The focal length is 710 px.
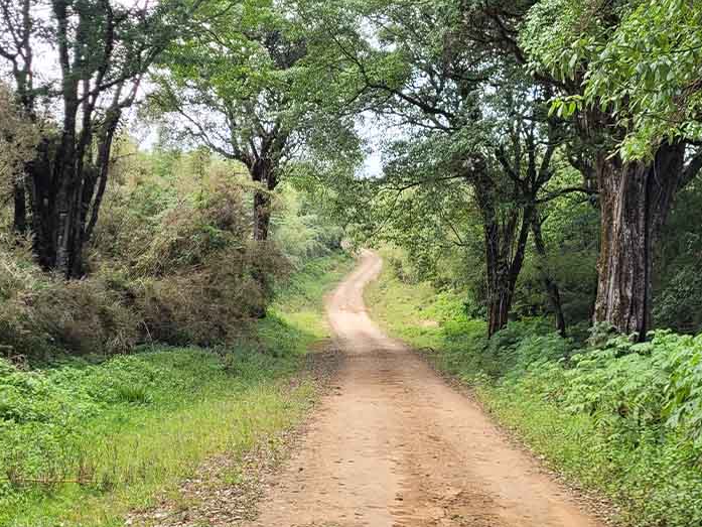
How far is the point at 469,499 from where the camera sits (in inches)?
282

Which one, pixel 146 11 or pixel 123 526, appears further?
pixel 146 11

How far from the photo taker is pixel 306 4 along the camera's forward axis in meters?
18.1

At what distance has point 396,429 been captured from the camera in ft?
34.7

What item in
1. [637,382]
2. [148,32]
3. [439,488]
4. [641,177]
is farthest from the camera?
[148,32]

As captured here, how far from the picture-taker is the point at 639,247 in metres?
13.4

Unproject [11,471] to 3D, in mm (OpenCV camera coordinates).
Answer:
(-3479, 2125, 7323)

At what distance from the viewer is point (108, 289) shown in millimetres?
17444

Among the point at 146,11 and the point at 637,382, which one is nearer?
the point at 637,382

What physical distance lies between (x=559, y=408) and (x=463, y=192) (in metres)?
11.6

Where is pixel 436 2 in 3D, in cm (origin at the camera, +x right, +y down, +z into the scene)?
(180, -547, 1488)

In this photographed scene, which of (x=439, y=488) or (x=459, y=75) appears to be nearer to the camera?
(x=439, y=488)

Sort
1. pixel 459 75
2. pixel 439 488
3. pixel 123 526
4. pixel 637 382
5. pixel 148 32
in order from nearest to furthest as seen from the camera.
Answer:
1. pixel 123 526
2. pixel 439 488
3. pixel 637 382
4. pixel 148 32
5. pixel 459 75

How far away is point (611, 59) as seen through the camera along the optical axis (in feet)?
23.7

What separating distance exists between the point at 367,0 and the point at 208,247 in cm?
788

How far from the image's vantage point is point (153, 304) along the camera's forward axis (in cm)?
1835

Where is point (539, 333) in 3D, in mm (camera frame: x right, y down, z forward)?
(5366, 1975, 20382)

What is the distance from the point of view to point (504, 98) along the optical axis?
15.6 meters

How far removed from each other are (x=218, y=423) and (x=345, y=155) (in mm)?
10787

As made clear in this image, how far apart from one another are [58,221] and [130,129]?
3.75 meters

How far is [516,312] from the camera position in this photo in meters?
26.7

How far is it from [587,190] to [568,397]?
8.26 meters

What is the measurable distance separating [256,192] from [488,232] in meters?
7.34
